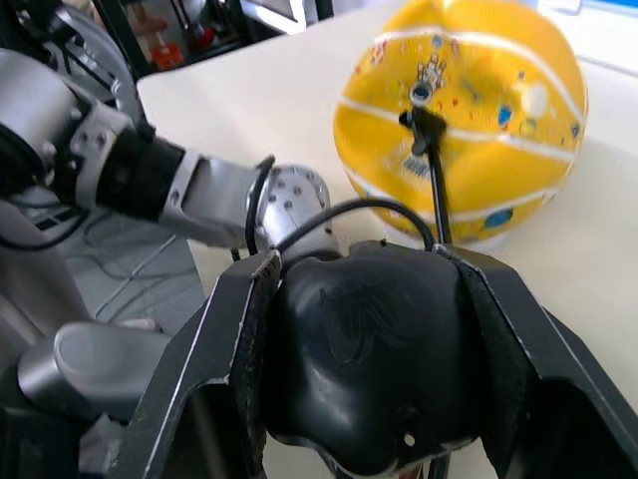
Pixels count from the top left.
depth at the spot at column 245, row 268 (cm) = 8.0
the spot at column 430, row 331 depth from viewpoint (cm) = 6.9
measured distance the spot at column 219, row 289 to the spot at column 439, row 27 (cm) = 26.5
